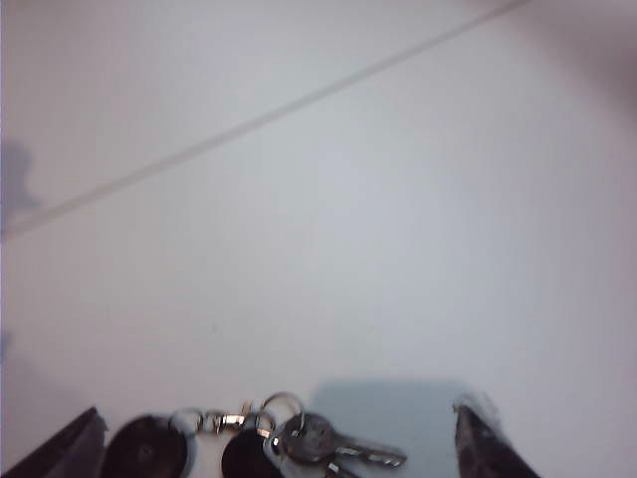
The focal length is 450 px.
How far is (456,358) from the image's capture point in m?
0.229

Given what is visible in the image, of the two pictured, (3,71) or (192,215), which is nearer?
(192,215)

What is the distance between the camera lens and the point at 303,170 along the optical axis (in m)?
0.301

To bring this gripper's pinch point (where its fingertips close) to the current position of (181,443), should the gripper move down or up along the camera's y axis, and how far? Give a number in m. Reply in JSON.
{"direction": "down", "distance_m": 0.052}

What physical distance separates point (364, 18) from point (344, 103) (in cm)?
11.0

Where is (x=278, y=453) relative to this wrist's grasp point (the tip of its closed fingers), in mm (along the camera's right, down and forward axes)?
(1, 1, -16)

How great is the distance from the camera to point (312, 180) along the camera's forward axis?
29.6 centimetres

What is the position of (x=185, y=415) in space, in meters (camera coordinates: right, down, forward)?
(-0.066, 0.085, 0.217)

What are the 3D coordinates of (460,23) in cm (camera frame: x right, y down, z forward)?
(11.5, -18.2, 38.6)

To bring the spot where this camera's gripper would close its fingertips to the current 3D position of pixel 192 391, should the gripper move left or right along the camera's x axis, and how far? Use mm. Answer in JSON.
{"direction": "left", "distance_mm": 56}

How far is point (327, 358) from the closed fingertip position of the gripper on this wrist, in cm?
13.8

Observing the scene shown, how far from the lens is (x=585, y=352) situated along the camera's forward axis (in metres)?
0.229

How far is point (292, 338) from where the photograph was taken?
0.237m

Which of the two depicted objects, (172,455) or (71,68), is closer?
(172,455)

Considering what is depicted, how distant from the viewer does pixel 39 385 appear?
0.227m

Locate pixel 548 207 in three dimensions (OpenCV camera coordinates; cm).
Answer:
(13.8, -1.8, 27.9)

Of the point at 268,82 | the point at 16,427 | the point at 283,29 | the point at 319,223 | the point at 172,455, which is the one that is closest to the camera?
the point at 172,455

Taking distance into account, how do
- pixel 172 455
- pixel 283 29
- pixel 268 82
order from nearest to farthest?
pixel 172 455 < pixel 268 82 < pixel 283 29

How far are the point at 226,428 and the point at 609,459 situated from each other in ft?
0.571

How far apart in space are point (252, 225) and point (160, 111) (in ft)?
0.427

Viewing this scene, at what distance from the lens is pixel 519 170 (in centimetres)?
29.6

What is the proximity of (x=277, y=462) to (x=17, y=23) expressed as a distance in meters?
0.483

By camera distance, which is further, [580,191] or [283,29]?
[283,29]

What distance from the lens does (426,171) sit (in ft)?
0.977

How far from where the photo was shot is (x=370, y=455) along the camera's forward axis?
20.5 cm

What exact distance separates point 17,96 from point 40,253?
160 mm

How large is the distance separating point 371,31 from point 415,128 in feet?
0.392
